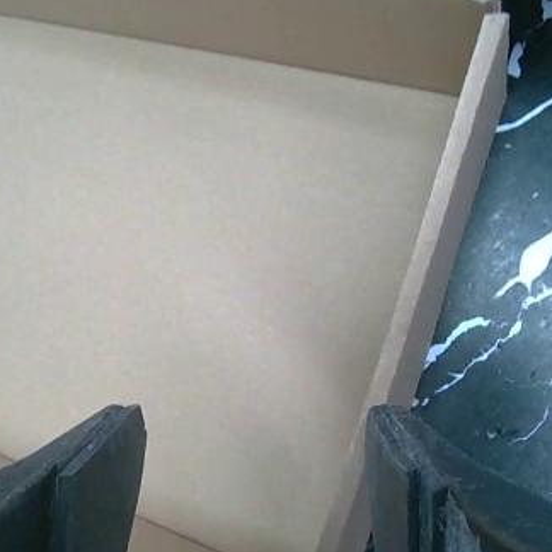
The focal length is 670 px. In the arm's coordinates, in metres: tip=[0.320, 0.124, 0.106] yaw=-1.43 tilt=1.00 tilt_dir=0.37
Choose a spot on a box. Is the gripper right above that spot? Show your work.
Box: at (166, 176)
Spot straight below the gripper: (341, 412)
Offset right in the picture ≈ -0.067 m
Offset up in the picture ≈ 0.090 m
Picture right, in the arm's axes = (cos(yaw), sin(yaw)) = (cos(-1.43), sin(-1.43)) = (0.140, -0.990)
Picture up, in the arm's axes = (-sin(yaw), cos(yaw)) = (0.990, 0.140)
Move = offset right × picture right + offset up × picture up = -0.067 × (0.140, -0.990) + 0.090 × (0.990, 0.140) = (0.080, 0.079) m
Target = tip + move = (0.320, 0.124) + (0.080, 0.079) = (0.400, 0.203) m
Length of the move = √(0.080² + 0.079²) = 0.112 m
Lined up (within 0.02 m)? 0.112 ≥ 0.02, so no
